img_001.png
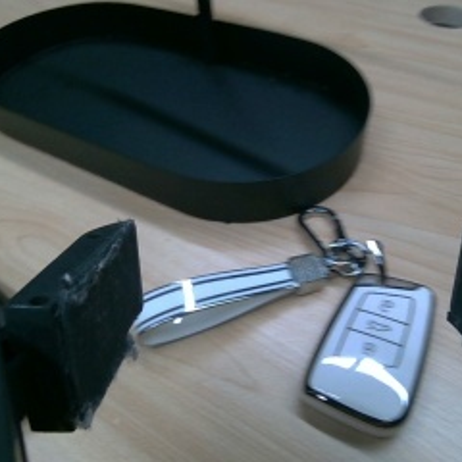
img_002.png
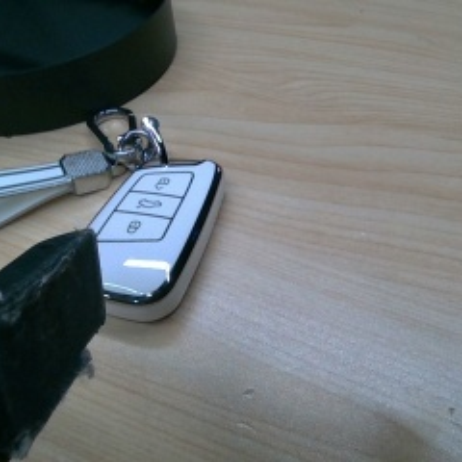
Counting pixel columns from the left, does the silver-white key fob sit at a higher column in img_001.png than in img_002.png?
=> yes
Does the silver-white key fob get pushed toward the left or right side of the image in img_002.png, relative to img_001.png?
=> left
